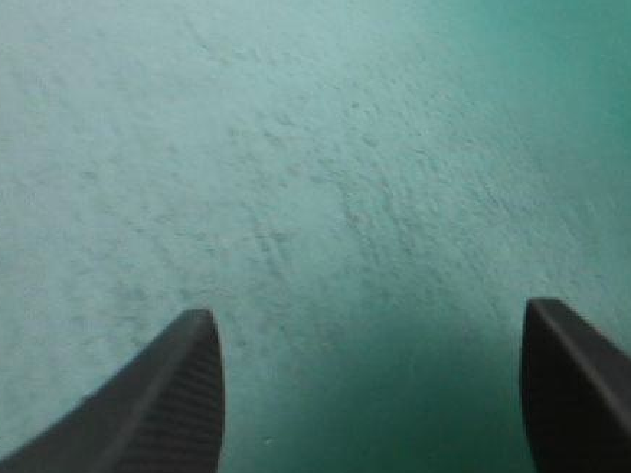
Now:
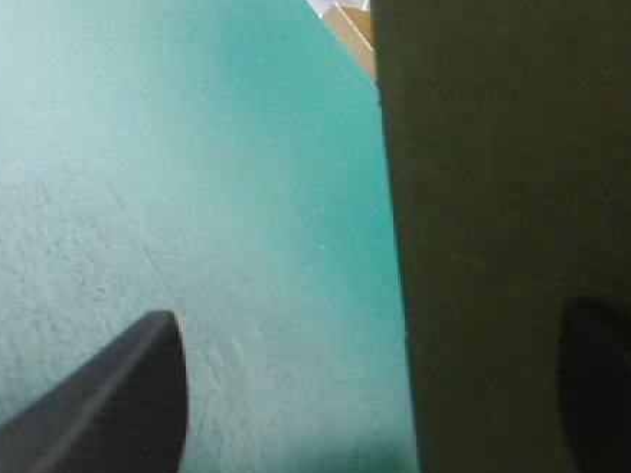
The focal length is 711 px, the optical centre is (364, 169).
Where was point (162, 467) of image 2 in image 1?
on the gripper
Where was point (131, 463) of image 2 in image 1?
on the gripper
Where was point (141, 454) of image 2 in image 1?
on the gripper
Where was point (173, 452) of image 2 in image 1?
on the gripper
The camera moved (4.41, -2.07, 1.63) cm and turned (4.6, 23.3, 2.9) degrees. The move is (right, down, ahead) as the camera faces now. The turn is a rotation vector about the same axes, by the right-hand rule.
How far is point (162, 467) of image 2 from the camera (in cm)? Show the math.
Same point in image 1: it moves with the camera, so can't triangulate
Depth ≈ 10.6 cm
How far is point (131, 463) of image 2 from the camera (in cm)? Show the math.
Same point in image 1: it moves with the camera, so can't triangulate
Depth ≈ 9.5 cm
